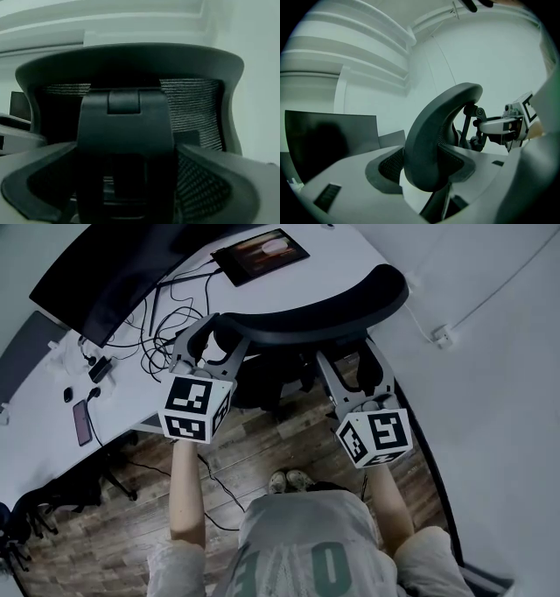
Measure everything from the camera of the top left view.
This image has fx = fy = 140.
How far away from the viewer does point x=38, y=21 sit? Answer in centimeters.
87.9 centimeters
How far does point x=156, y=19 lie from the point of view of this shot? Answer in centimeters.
95.4 centimeters
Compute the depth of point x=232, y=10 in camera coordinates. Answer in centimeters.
70.8 centimeters
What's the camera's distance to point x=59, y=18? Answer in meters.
0.900 meters
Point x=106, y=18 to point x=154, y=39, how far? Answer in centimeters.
42.6 centimeters
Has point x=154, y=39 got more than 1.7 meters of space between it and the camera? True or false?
false
